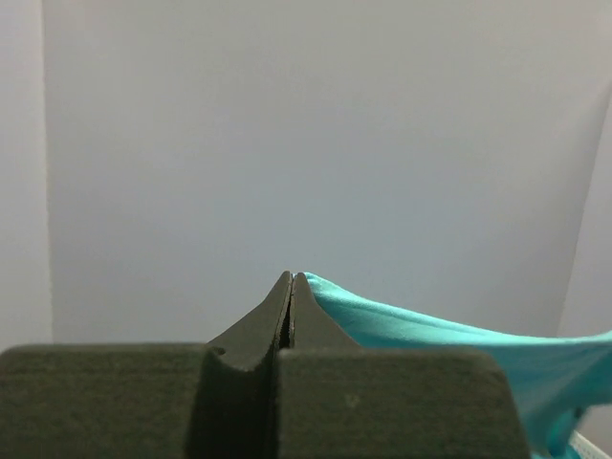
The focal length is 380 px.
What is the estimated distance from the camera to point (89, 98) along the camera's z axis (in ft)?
2.09

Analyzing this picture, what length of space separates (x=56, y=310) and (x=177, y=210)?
291 mm

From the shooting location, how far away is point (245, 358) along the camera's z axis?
0.07 meters

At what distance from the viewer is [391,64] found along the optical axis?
74.3 centimetres

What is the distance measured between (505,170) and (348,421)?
37.57 inches

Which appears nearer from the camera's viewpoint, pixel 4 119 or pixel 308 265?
pixel 4 119

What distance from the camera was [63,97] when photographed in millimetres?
626

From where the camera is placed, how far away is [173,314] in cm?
74.9

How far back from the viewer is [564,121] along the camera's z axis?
0.86m

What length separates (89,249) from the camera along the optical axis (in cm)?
68.5

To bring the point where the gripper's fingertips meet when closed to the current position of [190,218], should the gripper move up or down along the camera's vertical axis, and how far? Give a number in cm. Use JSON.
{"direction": "up", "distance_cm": 4.9}

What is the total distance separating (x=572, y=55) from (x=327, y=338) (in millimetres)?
1037

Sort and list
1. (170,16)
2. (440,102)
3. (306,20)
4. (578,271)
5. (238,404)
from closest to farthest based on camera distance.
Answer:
(238,404) → (170,16) → (306,20) → (440,102) → (578,271)

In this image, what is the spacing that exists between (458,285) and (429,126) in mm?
382

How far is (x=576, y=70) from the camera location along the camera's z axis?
0.84m

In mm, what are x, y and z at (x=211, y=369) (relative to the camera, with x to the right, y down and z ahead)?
(-10, 14, 39)

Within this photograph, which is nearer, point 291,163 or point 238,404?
point 238,404

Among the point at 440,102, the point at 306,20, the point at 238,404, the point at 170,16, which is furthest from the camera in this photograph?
the point at 440,102

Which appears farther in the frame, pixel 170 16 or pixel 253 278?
pixel 253 278

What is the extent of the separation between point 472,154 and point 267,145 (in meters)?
0.46

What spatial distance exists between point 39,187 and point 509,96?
942 mm

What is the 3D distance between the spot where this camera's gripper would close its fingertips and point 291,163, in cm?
61.5

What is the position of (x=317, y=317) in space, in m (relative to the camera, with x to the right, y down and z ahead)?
(0.002, 0.022, 0.097)

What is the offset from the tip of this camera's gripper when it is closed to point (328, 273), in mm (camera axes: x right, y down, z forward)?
(49, 65, 662)

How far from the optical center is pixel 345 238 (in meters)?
0.81

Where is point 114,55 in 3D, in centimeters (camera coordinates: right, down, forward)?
(-33.2, -30.4, 63.3)

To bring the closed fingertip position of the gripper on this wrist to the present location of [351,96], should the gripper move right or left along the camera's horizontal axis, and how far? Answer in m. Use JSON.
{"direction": "right", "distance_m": 0.091}
